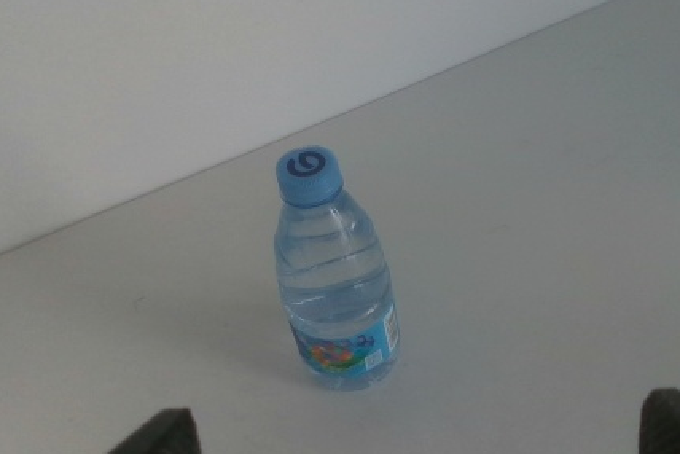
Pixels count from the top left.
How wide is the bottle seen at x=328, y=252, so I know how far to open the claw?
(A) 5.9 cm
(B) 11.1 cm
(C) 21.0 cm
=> (A) 5.9 cm
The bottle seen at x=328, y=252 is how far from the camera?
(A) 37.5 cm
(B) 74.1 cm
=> (A) 37.5 cm
